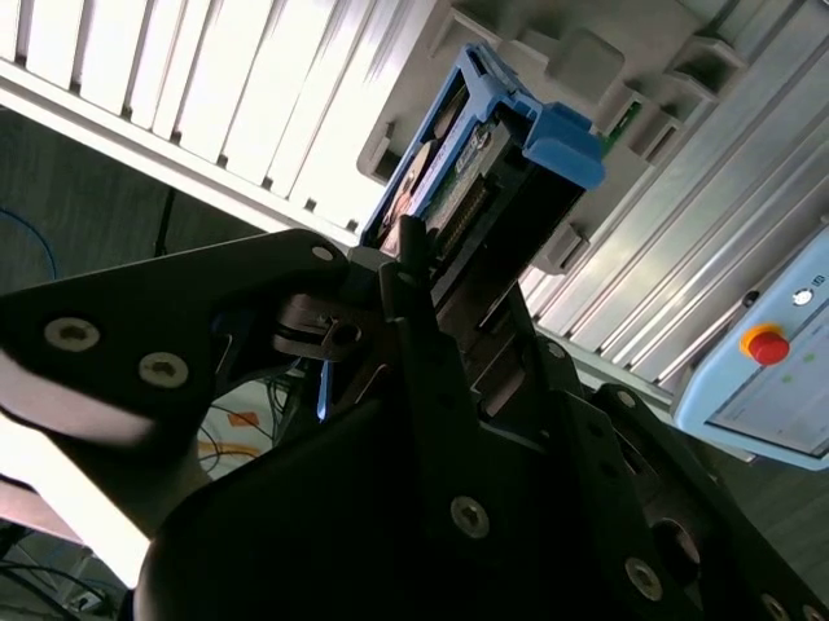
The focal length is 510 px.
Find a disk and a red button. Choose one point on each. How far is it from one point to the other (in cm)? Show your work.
Disk: pixel (483, 163), depth ≈ 13.6 cm
Red button: pixel (767, 348), depth ≈ 44.1 cm
Gap across the image ≈ 29.9 cm
Depth gap = 44.1 - 13.6 = 30.5 cm
Total distance = sqrt(gap across the image^2 + depth gap^2) = sqrt(29.9^2 + 30.5^2) = 42.7 cm
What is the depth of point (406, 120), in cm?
39.5
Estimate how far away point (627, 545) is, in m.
0.07
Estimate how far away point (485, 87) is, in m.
0.15
